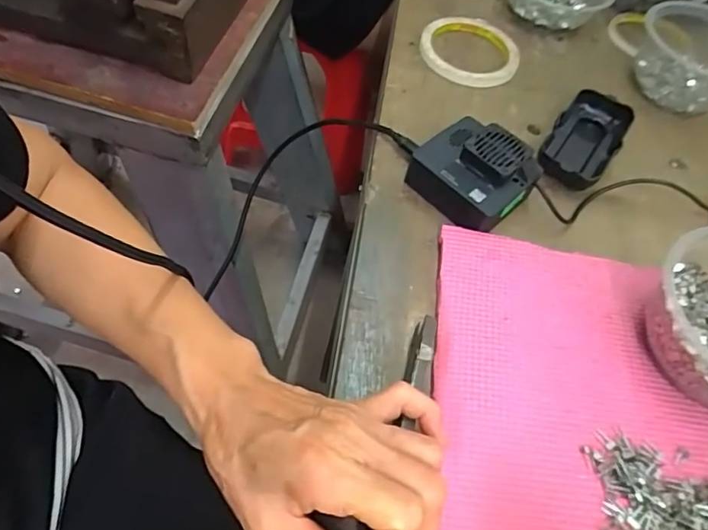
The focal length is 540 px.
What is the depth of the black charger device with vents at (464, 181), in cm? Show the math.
Edge pixels: (431, 137), (515, 207)
Actual size ≈ 8.4 cm
Size in the image = √((515 − 431)² + (207 − 137)²) = 109 px
Depth = focal length × actual size / size in the image = 540 × 8.4 / 109 = 41.6 cm
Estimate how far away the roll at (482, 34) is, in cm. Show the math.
Edge pixels: (420, 52), (519, 52)
Actual size ≈ 9.9 cm
Size in the image = 519 − 420 = 99 px
Depth = focal length × actual size / size in the image = 540 × 9.9 / 99 = 54.0 cm
